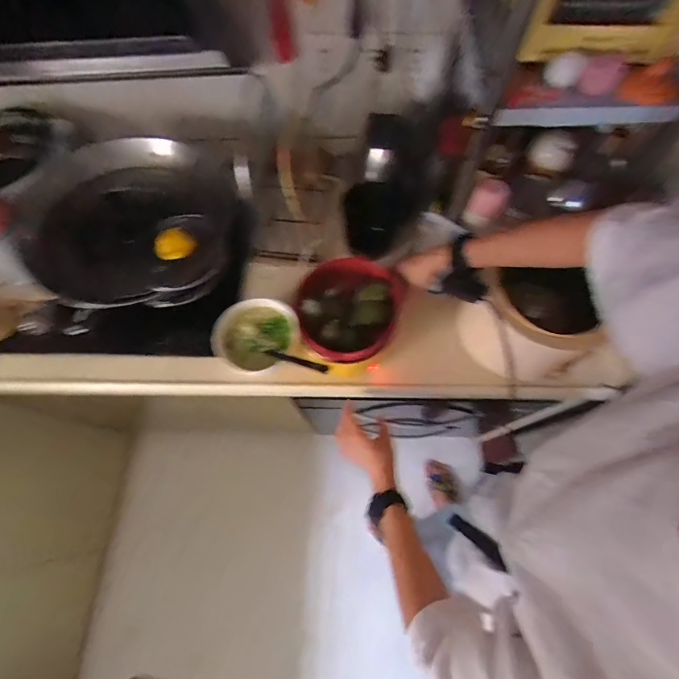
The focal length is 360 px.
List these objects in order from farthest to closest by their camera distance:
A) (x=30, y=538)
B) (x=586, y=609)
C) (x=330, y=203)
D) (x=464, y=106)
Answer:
(x=30, y=538)
(x=330, y=203)
(x=464, y=106)
(x=586, y=609)

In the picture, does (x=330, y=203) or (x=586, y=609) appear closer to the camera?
(x=586, y=609)

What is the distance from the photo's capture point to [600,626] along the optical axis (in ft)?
0.71

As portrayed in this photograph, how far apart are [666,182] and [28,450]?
1513 millimetres

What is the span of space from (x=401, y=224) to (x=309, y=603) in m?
1.20

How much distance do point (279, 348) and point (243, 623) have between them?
1.06m

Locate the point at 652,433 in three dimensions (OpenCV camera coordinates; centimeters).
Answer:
(23.1, 6.9, 26.8)

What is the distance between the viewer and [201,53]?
607 millimetres

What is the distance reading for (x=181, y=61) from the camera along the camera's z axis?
63.0 cm

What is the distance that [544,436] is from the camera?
3.811ft

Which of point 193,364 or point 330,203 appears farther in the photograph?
point 330,203

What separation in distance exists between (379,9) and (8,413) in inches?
47.83

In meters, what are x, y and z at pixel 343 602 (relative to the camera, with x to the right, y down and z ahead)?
(0.014, 0.852, 1.175)

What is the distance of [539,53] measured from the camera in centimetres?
47.1

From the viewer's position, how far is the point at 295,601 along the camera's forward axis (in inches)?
46.72

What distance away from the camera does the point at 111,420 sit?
1196 mm

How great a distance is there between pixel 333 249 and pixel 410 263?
263 millimetres

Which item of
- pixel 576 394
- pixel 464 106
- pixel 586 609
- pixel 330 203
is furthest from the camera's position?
pixel 330 203

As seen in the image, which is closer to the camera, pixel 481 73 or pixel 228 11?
pixel 481 73

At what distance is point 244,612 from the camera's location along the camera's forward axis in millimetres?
1185

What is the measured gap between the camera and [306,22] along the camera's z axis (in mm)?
621

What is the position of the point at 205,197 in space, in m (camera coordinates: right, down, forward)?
(-0.282, -0.299, 0.761)

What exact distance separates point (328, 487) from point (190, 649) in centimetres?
66.2
